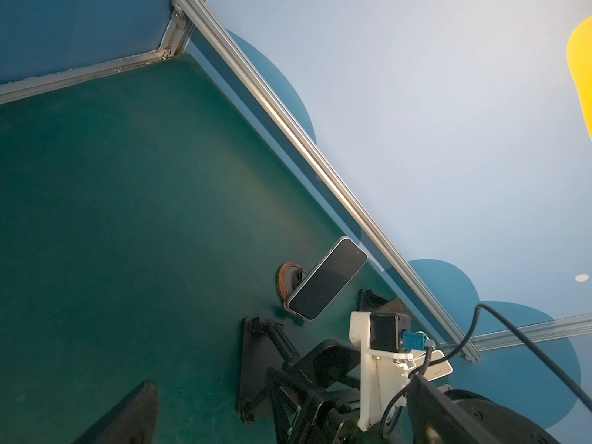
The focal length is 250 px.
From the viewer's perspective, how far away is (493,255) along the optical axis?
2.147ft

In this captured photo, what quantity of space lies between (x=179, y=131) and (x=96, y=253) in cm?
23.0

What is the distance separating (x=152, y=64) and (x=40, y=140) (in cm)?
24.0

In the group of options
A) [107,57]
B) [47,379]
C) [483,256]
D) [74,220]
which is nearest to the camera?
[47,379]

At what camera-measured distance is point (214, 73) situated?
1.739ft

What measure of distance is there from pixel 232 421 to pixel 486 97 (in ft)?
2.060

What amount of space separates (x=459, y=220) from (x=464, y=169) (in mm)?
127

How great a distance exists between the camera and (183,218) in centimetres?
33.9

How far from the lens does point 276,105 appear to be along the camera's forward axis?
0.513m

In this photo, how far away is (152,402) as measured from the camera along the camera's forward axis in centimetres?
7.9

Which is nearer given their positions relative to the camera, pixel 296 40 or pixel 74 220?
pixel 74 220

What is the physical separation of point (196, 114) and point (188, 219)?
0.687 feet

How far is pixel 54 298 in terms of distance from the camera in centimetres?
20.8

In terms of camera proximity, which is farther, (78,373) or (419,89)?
(419,89)

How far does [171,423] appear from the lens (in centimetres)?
22.9

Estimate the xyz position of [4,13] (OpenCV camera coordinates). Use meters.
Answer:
(-0.288, -0.192, 0.241)

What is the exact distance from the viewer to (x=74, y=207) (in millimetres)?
249

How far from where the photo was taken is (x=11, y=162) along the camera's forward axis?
0.228m

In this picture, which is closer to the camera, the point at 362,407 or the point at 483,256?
the point at 362,407

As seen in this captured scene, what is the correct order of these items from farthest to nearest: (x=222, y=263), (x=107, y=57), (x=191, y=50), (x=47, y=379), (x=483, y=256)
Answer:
(x=483, y=256) → (x=191, y=50) → (x=107, y=57) → (x=222, y=263) → (x=47, y=379)

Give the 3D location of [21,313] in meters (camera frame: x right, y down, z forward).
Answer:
(-0.227, 0.071, 0.190)

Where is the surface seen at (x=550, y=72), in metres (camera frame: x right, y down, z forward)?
(0.417, -0.229, 0.443)

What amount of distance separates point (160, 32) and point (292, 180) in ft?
1.210
